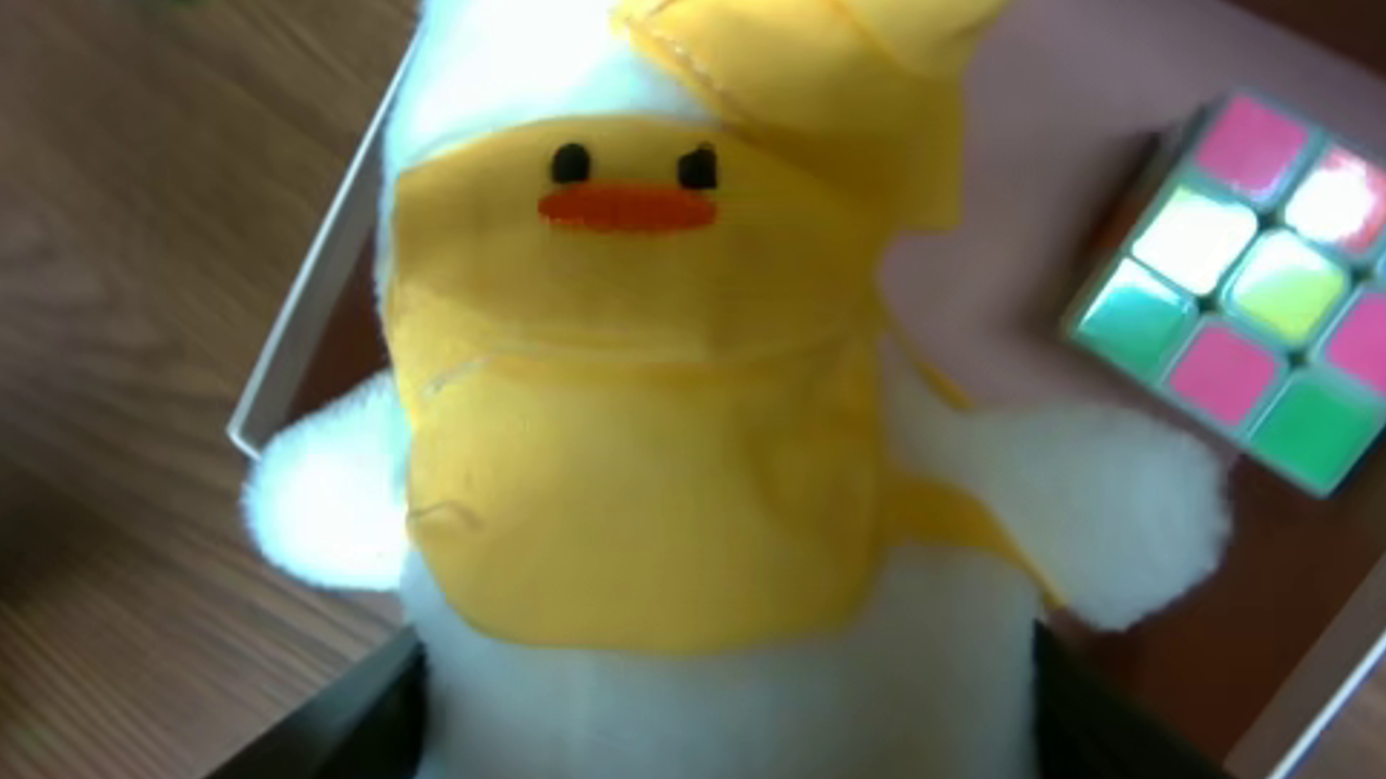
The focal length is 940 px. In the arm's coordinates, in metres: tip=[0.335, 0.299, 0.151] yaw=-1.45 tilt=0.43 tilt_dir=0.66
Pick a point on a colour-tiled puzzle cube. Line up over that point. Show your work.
Colour-tiled puzzle cube: at (1292, 283)
Going straight down, the gripper lands at: (711, 666)
Gap right in the picture ≈ 0.085 m
Gap up in the picture ≈ 0.038 m
Picture right, in the arm's axes = (cos(yaw), sin(yaw)) = (cos(-1.45), sin(-1.45)) = (0.121, -0.993)
Picture up, in the arm's axes = (-sin(yaw), cos(yaw)) = (0.993, 0.121)
Move = gap right * picture right + gap up * picture up = 0.085 * (0.121, -0.993) + 0.038 * (0.993, 0.121) = (0.048, -0.080) m
New position = tip + move = (0.335, 0.299) + (0.048, -0.080) = (0.383, 0.219) m
Distance to move = sqrt(0.048^2 + (-0.080)^2) = 0.093 m
Already lined up (within 0.02 m)? 0.093 >= 0.02, so no
